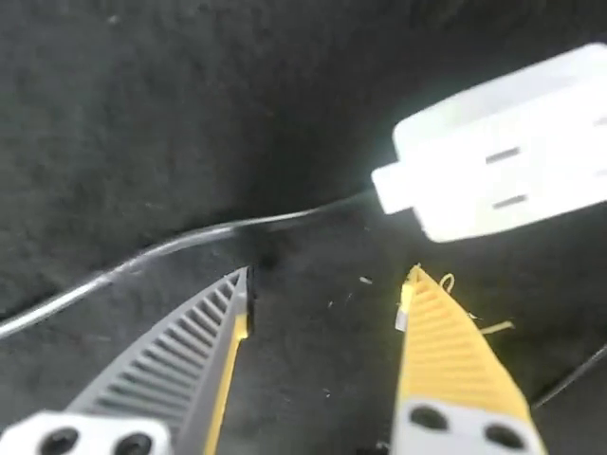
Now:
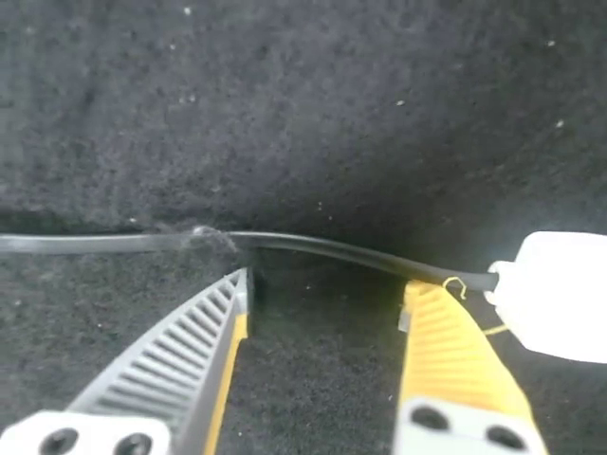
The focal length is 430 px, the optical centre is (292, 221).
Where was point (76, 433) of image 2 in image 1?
on the gripper
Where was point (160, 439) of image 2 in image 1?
on the gripper
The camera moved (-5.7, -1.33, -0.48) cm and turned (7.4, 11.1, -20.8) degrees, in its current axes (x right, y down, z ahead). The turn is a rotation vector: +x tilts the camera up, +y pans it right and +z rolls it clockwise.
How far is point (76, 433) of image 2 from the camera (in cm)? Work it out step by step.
Match in image 1: it moves with the camera, so can't triangulate
Depth by eye ~ 6.5 cm
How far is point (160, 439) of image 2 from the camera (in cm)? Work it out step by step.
Match in image 1: it moves with the camera, so can't triangulate
Depth by eye ~ 6.4 cm
